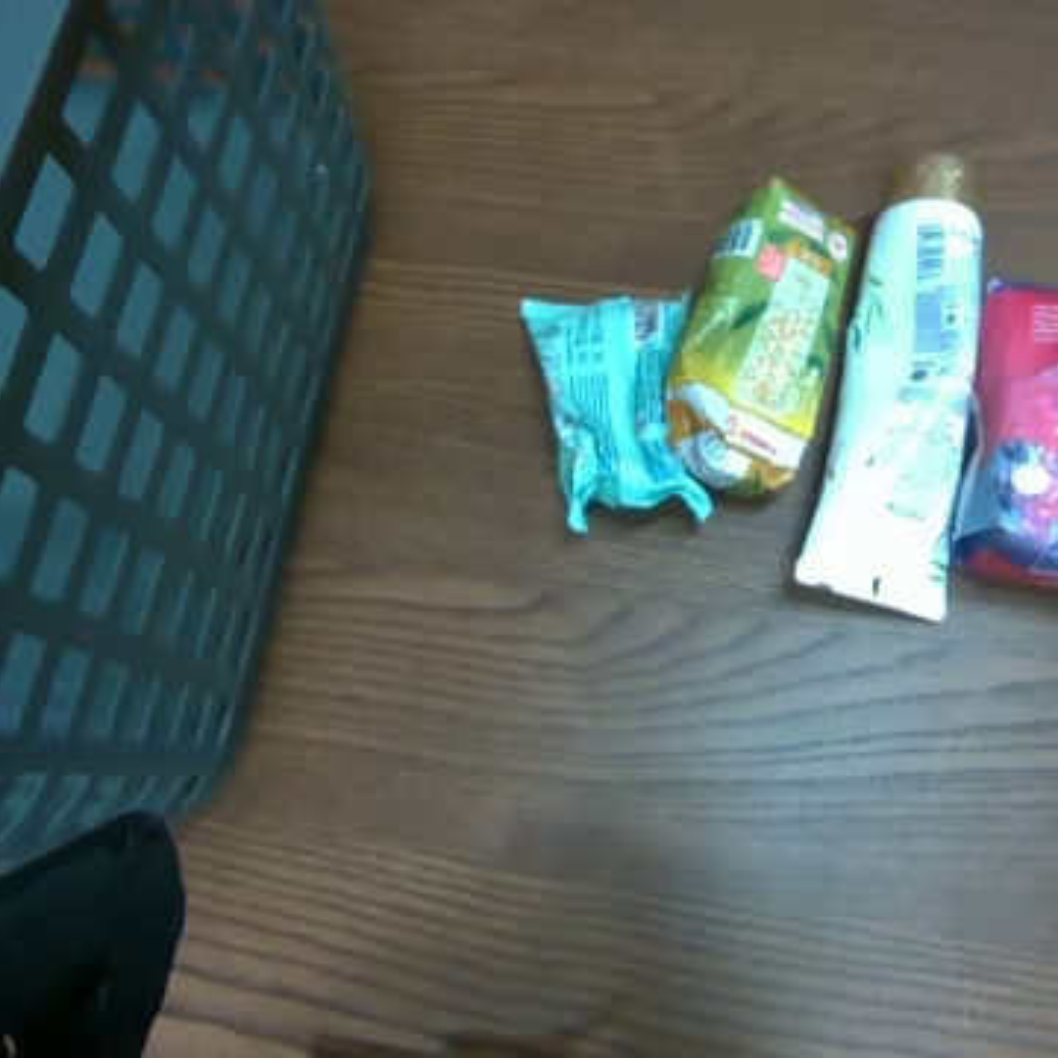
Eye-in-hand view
Teleop here, how wide is the white tube so I can set the jaws? A rough figure will do.
~6 cm

Estimate the physical length of the white tube from the picture. A rough figure will do.
~18 cm

What depth would a depth sensor at the camera report for the teal packet? A rough figure will do.
~44 cm

